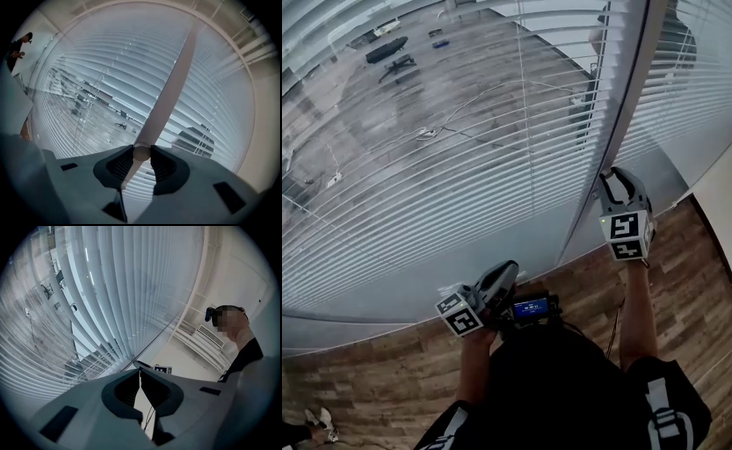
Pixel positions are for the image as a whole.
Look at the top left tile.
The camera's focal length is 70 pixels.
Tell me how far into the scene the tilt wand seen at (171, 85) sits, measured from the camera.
0.113 metres
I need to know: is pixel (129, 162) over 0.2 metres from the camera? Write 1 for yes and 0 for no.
0
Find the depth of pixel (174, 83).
0.113 metres
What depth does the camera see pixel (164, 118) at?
0.109 metres
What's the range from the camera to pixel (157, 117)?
0.110 metres
